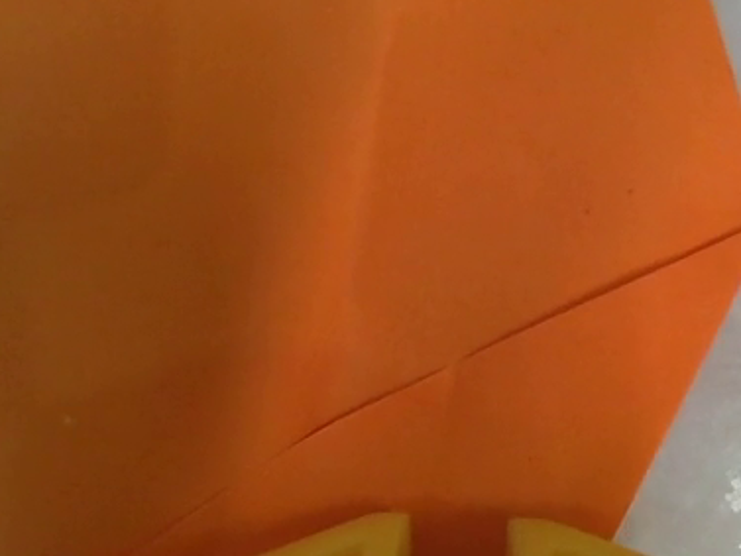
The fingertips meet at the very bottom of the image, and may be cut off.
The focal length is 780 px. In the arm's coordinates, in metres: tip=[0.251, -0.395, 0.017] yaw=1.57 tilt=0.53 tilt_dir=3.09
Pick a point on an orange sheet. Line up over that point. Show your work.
Orange sheet: pixel (272, 118)
Going straight down, the gripper lands at: (459, 554)
Error right in the image: about -0.024 m
Error up in the image: about 0.053 m
Image right, in the arm's axes = (cos(yaw), sin(yaw)) = (cos(1.57), sin(1.57)) = (0.001, 1.000)
Image up, in the arm's axes = (-sin(yaw), cos(yaw)) = (-1.000, 0.001)
Move = error right * image right + error up * image up = -0.024 * (0.001, 1.000) + 0.053 * (-1.000, 0.001) = (-0.053, -0.024) m
New position = tip + move = (0.251, -0.395) + (-0.053, -0.024) = (0.198, -0.419) m
Distance to move = sqrt((-0.053)^2 + (-0.024)^2) = 0.058 m
Lined up already (within 0.02 m)? 0.058 >= 0.02, so no
